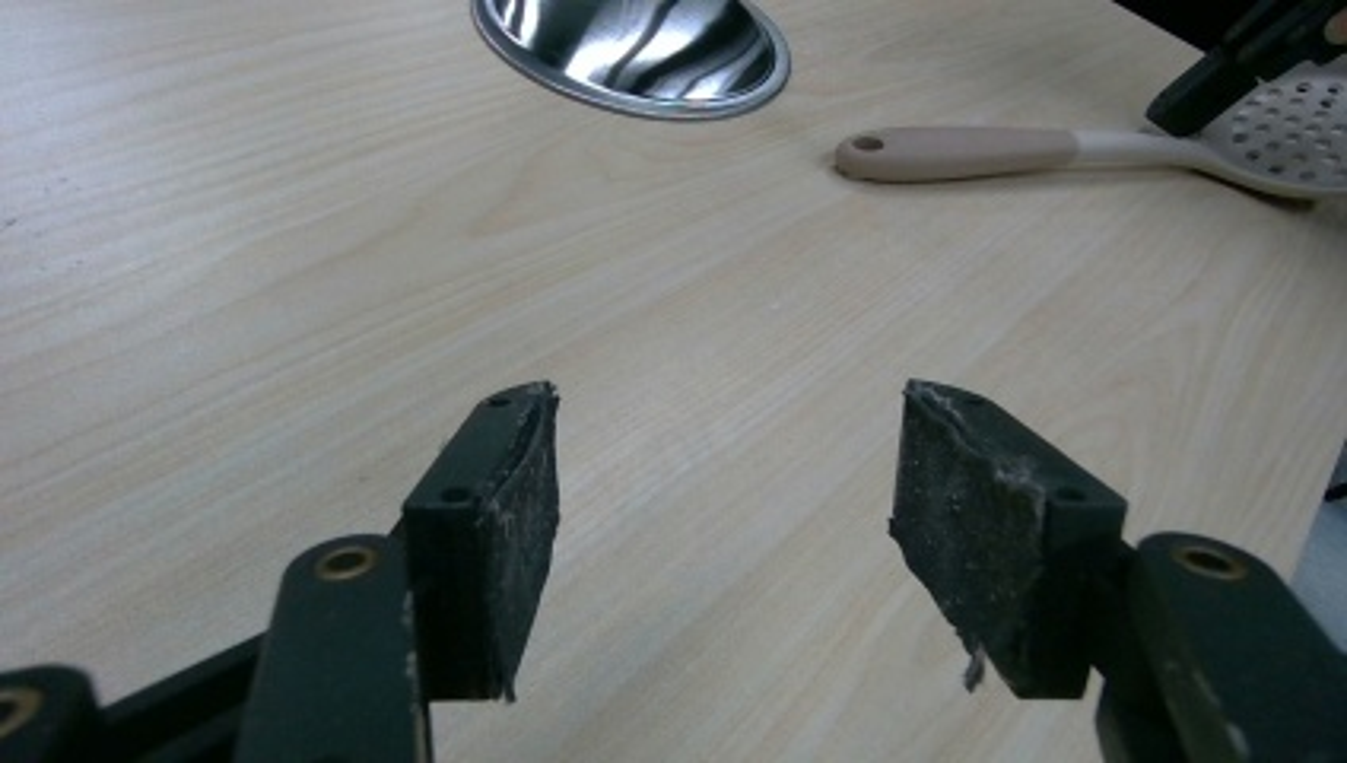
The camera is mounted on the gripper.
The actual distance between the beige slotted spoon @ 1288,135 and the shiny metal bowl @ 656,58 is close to 0.36 m.
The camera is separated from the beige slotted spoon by 0.38 m.
